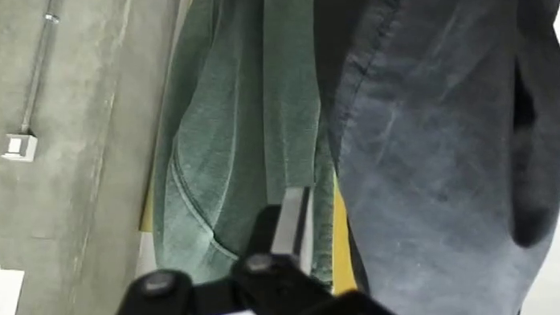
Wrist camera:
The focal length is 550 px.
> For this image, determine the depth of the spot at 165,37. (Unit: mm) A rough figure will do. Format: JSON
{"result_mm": 2659}
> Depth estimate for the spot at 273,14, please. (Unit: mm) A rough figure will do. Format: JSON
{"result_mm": 433}
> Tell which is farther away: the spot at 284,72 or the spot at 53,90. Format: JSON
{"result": "spot at 53,90"}
